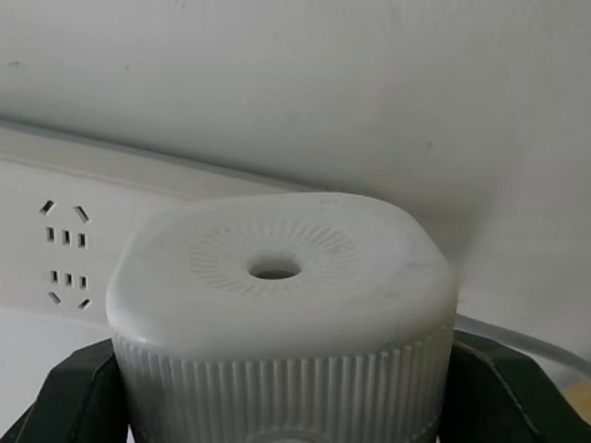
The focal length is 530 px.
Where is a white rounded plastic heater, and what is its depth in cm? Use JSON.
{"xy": [282, 325], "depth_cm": 7.2}
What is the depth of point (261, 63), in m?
0.179
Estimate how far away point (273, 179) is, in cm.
20.8
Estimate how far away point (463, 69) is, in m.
0.171
